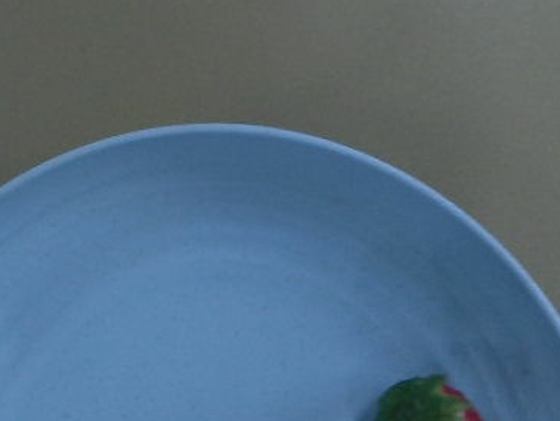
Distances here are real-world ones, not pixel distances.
Input: What distance is there between pixel (x=311, y=161) and pixel (x=13, y=167)?
Output: The distance is about 3.9 inches.
Input: So is pixel (x=508, y=314) further from the camera than 20 inches, would you say?
Output: No
Input: Depth reading at pixel (x=471, y=364)?
Output: About 8.8 inches from the camera.
Input: What is the distance between the camera and pixel (x=311, y=161)?
Output: Roughly 8.3 inches.
Input: Need depth of pixel (x=248, y=107) from the camera.
Output: 9.2 inches from the camera.
